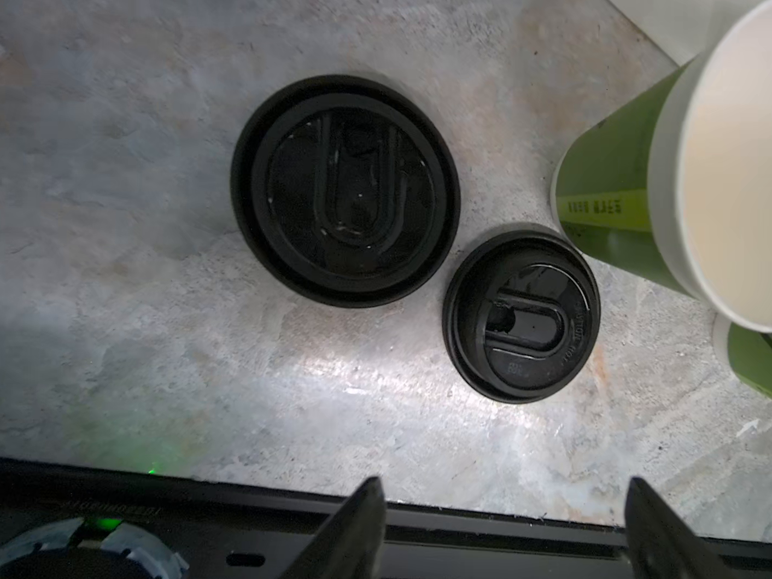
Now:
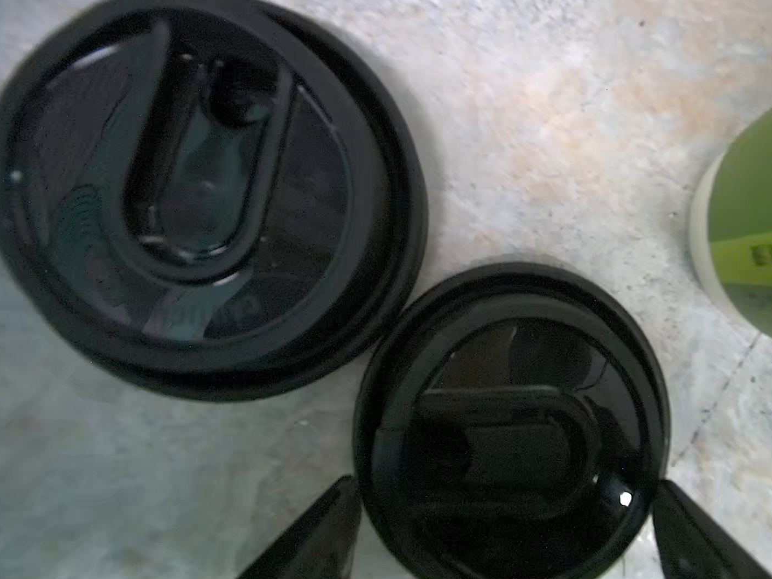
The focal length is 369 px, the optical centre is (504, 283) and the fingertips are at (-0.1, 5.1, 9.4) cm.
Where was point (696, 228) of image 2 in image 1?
[552, 188]
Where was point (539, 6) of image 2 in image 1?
[472, 31]
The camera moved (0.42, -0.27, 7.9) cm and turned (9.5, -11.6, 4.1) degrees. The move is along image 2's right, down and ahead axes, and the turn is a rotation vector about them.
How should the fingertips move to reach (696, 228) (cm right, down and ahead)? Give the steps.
Match in image 1: (552, 188)
Lens distortion: small
Without the rotation = (552, 188) rotated by (-9.5, 11.6, -4.1) degrees = (624, 243)
Disparity in x = 624 - 696 = -72 px
Pixels from centre = 624 - 504 = 120 px
Depth = (focal length · move right - pixels from centre · move ahead) / disparity = (369 · 0.42 - 120 · 7.9) / (-72) = (154.98 - 948) / (-72) = -793.02 / (-72) = 11.0 cm
Right of the camera = (x - centre x) · depth / focal length = (696 - 504) · 11.0 / 369 = 5.7 cm
Down from the camera = (y - centre y) · depth / focal length = (228 - 283) · 11.0 / 369 = -1.6 cm
From the fingertips = (right, down, depth) - fingertips = (5.7, -1.6, 11.0) - (-0.1, 5.1, 9.4) = (5.8, -6.7, 1.6) cm
Would the fingertips close on that exact spot? no
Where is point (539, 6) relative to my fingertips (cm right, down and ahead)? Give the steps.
Match in image 1: (472, 31)
Lens distortion: small
Without the rotation = (472, 31) rotated by (-9.5, 11.6, -4.1) degrees = (532, 113)
Disparity in y = 113 - 6 = 107 px
Pixels from centre = 113 - 283 = -170 px
Depth = (focal length · move down - pixels from centre · move ahead) / disparity = (369 · (-0.27) - (-170) · 7.9) / 107 = (-99.63 - (-1343)) / 107 = 1243.37 / 107 = 11.6 cm
Right of the camera ≈ 1.1 cm
Down from the camera ≈ -8.2 cm
From the fingertips = (right, down, depth) - fingertips = (1.1, -8.2, 11.6) - (-0.1, 5.1, 9.4) = (1.2, -13.3, 2.2) cm
Would the fingertips close on that exact spot? no
